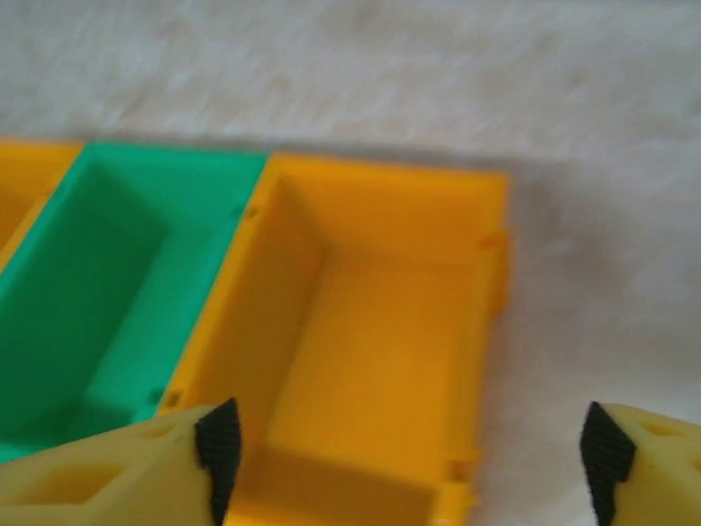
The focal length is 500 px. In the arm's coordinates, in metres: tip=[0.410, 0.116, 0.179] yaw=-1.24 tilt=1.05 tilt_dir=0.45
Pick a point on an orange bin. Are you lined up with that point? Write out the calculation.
Orange bin: pixel (357, 297)
Where the gripper would land, going straight down: (461, 491)
Gap right in the picture ≈ -0.061 m
Gap up in the picture ≈ 0.110 m
Picture right, in the arm's axes = (cos(yaw), sin(yaw)) = (cos(-1.24), sin(-1.24)) = (0.325, -0.946)
Picture up, in the arm's axes = (-sin(yaw), cos(yaw)) = (0.946, 0.325)
Move = gap right × picture right + gap up × picture up = -0.061 × (0.325, -0.946) + 0.110 × (0.946, 0.325) = (0.084, 0.093) m
Target = tip + move = (0.410, 0.116) + (0.084, 0.093) = (0.494, 0.209) m
Distance to move = √(0.084² + 0.093²) = 0.125 m
Lined up (within 0.02 m)? 0.125 ≥ 0.02, so no
